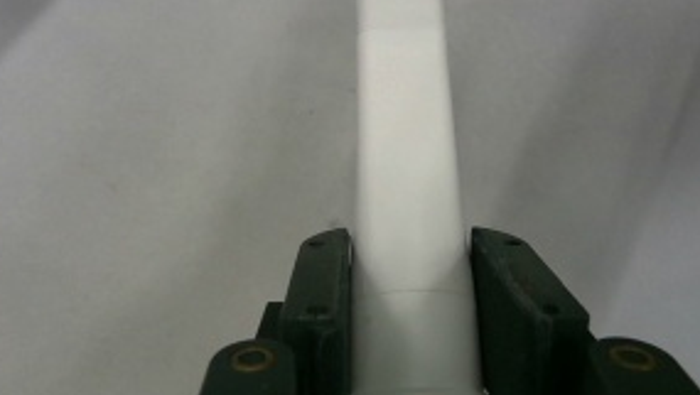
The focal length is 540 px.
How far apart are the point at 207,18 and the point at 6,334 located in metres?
0.106

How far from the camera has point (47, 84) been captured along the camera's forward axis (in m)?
0.155

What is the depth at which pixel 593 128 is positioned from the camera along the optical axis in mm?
178

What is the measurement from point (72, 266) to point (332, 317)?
0.325 feet

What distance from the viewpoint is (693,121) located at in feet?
0.610

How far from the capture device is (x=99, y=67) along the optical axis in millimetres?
159

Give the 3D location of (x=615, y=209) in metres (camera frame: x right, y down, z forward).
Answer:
(0.085, 0.004, 0.169)

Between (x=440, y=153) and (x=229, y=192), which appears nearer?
(x=440, y=153)

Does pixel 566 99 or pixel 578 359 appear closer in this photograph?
pixel 578 359

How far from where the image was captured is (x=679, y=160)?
0.179m

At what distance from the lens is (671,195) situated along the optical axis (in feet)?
0.571

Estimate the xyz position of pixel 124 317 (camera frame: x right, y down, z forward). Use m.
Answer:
(-0.058, 0.031, 0.136)

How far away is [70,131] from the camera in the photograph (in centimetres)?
15.1

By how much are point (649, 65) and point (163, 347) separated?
186 millimetres

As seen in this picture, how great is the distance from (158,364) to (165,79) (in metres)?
0.082

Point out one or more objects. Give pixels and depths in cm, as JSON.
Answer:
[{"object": "white flat tube", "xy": [408, 172], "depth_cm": 8.8}]

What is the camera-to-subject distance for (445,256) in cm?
8.1
